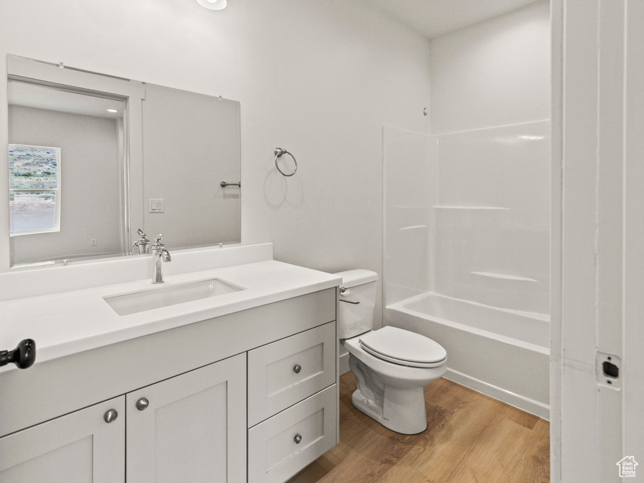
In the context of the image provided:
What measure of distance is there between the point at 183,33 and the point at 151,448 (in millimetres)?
1623

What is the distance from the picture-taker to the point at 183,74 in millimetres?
1566

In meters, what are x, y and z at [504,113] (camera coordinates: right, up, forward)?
(1.36, 0.95, 2.58)

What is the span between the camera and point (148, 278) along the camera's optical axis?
147 cm

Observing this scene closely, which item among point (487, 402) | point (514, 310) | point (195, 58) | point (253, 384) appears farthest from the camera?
point (514, 310)

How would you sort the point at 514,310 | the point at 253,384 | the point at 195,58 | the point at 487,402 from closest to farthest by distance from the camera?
1. the point at 253,384
2. the point at 195,58
3. the point at 487,402
4. the point at 514,310

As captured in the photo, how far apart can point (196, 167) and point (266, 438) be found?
1.19 m

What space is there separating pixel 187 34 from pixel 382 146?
57.5 inches

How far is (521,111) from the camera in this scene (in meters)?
2.50

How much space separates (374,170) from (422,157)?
63cm

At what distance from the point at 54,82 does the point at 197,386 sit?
120cm

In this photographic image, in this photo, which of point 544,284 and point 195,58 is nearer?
point 195,58

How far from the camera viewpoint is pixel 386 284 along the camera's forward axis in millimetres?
2605

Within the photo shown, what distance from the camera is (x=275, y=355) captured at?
126 centimetres

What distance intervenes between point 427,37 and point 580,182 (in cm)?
298

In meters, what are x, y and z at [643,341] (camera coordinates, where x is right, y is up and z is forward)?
(0.39, -0.12, 0.42)

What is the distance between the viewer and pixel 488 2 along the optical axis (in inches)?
94.3

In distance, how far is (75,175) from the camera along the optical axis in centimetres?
131

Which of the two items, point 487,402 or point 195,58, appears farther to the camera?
point 487,402

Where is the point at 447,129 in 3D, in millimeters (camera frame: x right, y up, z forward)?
(1057, 946, 2916)

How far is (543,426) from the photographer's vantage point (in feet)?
6.10

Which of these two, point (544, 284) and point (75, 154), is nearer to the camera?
point (75, 154)

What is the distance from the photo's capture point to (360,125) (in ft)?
7.83
